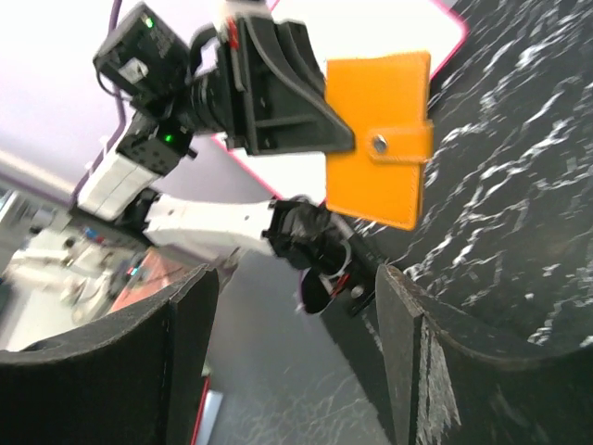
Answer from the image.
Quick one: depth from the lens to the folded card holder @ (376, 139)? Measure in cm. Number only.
24.4
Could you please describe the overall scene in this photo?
A black and white robot arm reaches in from the left, and its dark gripper is by an orange item with a snap-like fastener. A dark, veined surface runs along the right, and two dark gripper fingers show at the bottom edge. The background on the left is blurred and cluttered.
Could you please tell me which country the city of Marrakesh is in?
Morocco
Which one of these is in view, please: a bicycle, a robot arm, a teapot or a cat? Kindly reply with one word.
Robot
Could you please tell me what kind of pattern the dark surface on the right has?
It has a marble-like pattern of pale, irregular veins.
